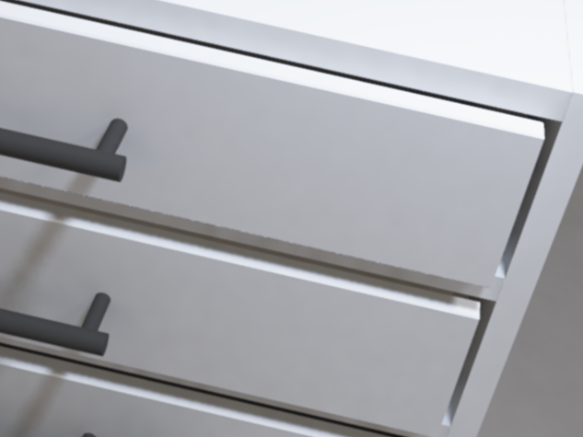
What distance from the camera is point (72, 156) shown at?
46.3cm

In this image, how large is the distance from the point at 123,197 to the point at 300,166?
0.083m

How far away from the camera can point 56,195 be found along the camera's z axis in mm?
535

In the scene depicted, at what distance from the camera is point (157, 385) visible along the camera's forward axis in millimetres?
593

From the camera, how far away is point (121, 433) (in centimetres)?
60.5

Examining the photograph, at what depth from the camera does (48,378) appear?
58.9cm

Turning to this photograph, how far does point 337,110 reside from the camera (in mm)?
472

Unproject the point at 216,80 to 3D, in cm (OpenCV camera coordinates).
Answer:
(-3.1, -5.7, 47.2)

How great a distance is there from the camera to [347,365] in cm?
55.3

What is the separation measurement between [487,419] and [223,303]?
280 millimetres

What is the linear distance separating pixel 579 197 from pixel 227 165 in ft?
1.832

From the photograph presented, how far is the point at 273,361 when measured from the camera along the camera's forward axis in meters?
0.559

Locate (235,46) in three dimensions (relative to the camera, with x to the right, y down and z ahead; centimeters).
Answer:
(-2.3, -7.1, 47.5)

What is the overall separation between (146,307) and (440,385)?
0.145 metres

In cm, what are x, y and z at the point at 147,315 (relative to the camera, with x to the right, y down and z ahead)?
(-6.9, 4.6, 55.3)

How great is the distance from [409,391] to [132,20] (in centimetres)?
22.2

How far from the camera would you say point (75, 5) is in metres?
0.475
